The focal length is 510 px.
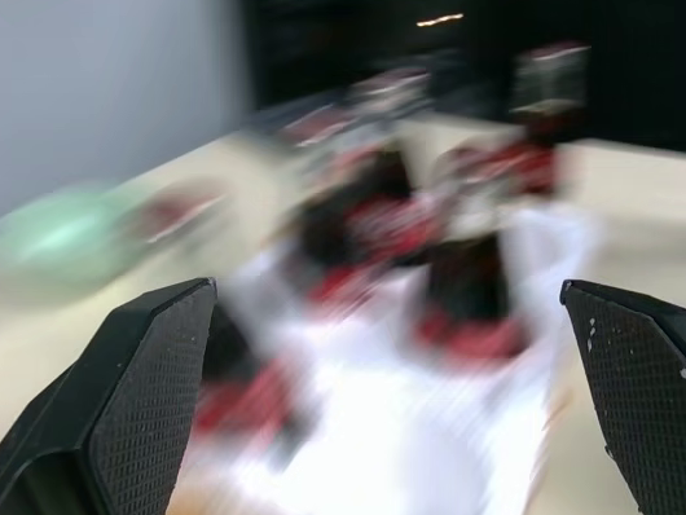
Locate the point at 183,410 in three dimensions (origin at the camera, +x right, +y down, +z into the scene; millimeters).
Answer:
(-26, 25, 84)

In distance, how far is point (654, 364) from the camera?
2.91 inches

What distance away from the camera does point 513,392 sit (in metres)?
0.22

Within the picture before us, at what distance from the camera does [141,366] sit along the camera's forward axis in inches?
2.72

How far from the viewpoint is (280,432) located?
22.2 centimetres

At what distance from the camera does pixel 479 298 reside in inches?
9.73

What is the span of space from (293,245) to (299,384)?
96 millimetres

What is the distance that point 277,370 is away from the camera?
0.23m

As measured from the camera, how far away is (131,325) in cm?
7.3

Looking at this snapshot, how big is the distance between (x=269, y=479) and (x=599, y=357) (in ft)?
0.50

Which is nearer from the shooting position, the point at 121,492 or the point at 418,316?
the point at 121,492

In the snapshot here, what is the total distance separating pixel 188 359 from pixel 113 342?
1.9 centimetres

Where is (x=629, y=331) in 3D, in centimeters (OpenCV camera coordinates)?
(4.6, 1.2, 8.1)

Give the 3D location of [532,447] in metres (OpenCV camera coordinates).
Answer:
(0.075, 0.075, 0.200)

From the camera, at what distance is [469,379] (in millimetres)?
234

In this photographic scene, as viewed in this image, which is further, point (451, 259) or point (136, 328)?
point (451, 259)

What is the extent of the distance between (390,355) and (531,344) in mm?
68

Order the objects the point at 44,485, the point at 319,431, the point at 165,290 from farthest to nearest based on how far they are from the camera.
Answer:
the point at 319,431 > the point at 165,290 > the point at 44,485

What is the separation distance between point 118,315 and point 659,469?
82 millimetres

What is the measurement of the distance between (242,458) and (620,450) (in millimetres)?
163

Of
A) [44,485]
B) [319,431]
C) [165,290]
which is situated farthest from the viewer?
[319,431]

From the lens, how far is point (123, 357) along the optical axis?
0.07 metres
